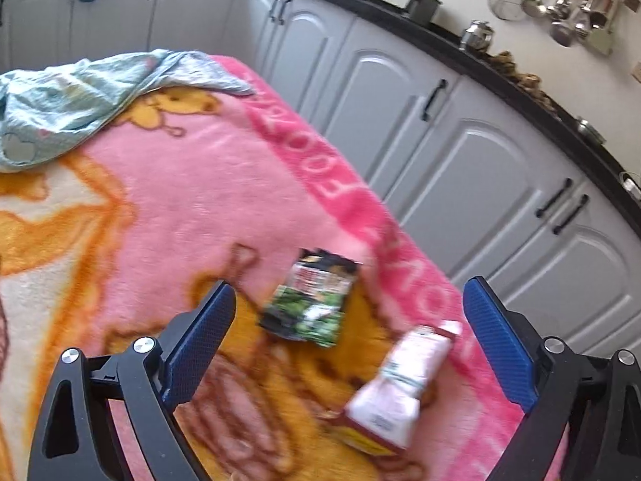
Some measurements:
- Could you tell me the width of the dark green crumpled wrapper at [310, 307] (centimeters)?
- 4.7 cm or so.
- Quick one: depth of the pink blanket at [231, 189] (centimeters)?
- About 26.0 cm.
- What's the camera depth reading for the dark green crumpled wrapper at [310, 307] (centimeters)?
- 19.3 cm from the camera.
